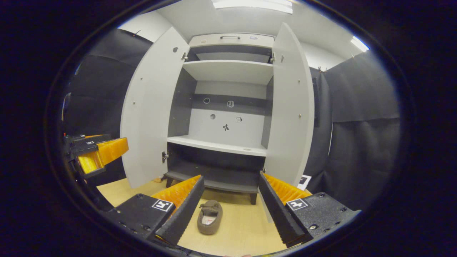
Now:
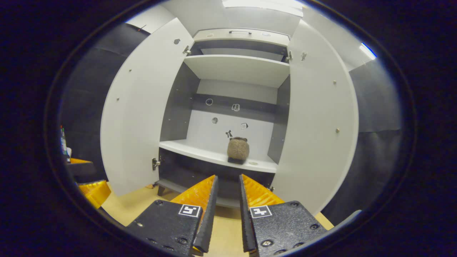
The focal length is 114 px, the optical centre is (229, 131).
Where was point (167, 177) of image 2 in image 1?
[175, 170]
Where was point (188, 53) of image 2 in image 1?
[186, 58]
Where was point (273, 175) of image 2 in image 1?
[264, 158]
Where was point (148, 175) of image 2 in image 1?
[159, 167]
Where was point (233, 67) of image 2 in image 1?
[225, 70]
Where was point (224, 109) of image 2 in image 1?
[220, 106]
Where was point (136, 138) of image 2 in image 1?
[149, 134]
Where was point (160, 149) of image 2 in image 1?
[168, 143]
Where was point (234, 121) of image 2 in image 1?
[229, 116]
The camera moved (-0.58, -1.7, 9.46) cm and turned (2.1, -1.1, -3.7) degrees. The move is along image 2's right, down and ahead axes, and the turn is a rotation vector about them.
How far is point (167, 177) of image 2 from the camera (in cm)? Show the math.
In image 1: (175, 170)
Lens distortion: too large to triangulate
Depth: about 45.6 cm
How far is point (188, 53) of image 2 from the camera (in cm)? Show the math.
In image 1: (186, 58)
Lens distortion: too large to triangulate
Depth: about 41.1 cm
